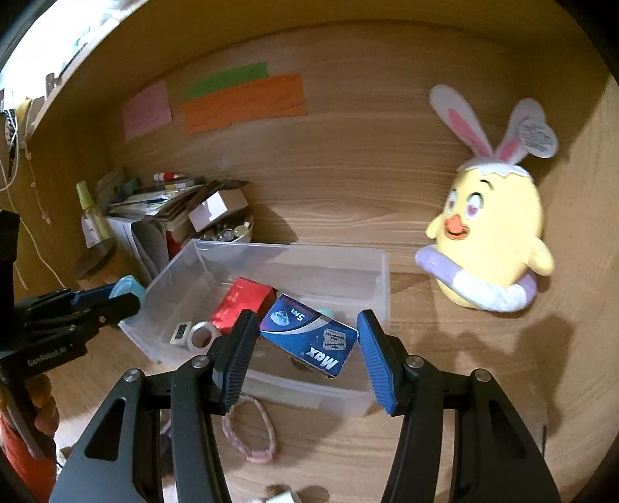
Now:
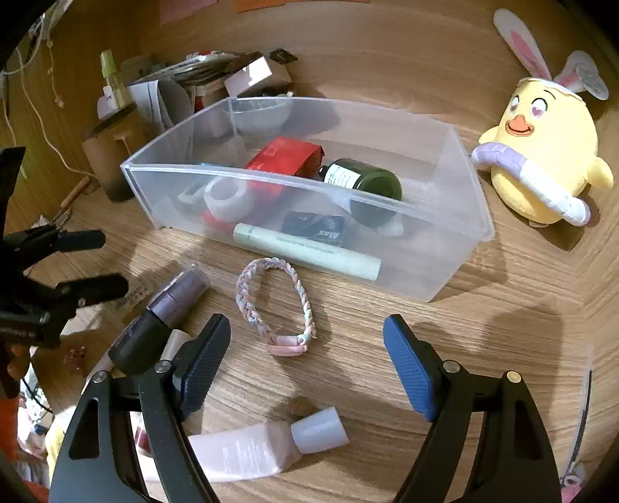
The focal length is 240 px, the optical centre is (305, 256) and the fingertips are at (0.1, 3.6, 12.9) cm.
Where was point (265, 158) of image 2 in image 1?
[230, 303]
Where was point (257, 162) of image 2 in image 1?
[224, 307]
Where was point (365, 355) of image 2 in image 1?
[314, 458]
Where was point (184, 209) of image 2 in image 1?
[174, 349]
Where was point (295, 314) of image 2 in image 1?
[263, 434]
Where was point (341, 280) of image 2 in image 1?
[294, 409]
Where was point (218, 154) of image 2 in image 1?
[193, 292]
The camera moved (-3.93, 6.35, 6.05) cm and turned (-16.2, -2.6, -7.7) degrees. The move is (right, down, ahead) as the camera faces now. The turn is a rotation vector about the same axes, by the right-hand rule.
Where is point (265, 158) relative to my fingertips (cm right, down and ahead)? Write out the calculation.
Match in image 1: (230, 303)
Lens distortion: too large to triangulate
Depth by eye: about 22.4 cm
Right of the camera: about -3.9 cm
Down from the camera: about -9.9 cm
Offset = (right, down, depth) - fingertips = (-3.9, -9.9, 22.4) - (0.1, 3.6, 12.9) = (-4.0, -13.5, 9.5) cm
Between the fingers? no
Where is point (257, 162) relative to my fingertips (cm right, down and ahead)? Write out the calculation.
Match in image 1: (224, 307)
Lens distortion: too large to triangulate
Depth by eye: about 22.3 cm
Right of the camera: about -4.7 cm
Down from the camera: about -9.4 cm
Offset = (right, down, depth) - fingertips = (-4.7, -9.4, 22.3) - (0.1, 3.6, 12.9) = (-4.8, -13.0, 9.4) cm
Between the fingers? no
